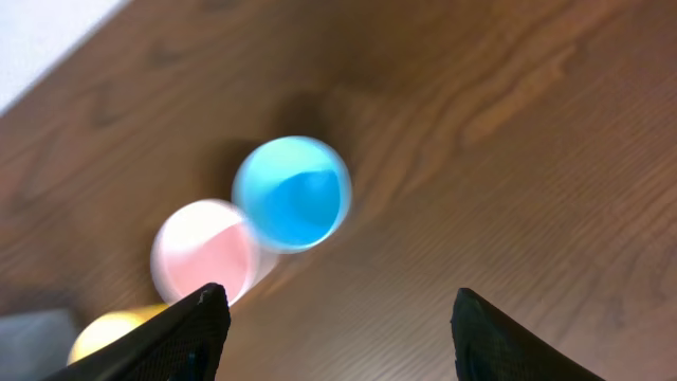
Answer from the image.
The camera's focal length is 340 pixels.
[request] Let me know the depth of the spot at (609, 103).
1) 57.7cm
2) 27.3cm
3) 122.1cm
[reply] 2)
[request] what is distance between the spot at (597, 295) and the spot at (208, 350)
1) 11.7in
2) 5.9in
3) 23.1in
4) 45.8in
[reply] 1)
